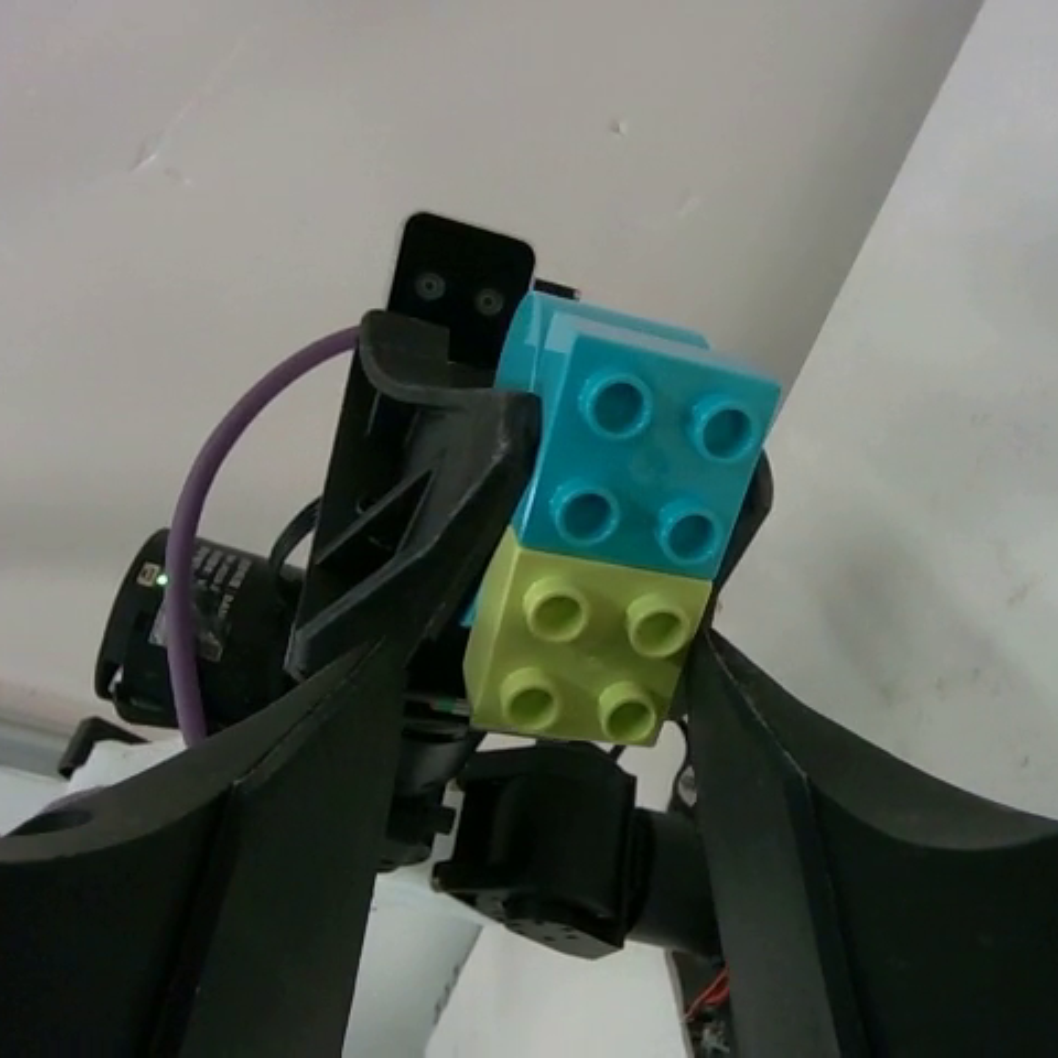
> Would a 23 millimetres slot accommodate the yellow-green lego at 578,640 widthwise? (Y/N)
N.
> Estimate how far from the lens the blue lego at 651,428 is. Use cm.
12.3 centimetres.
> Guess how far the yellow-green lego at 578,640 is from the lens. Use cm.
13.5 centimetres.
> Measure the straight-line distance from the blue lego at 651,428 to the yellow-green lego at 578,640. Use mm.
35 millimetres.
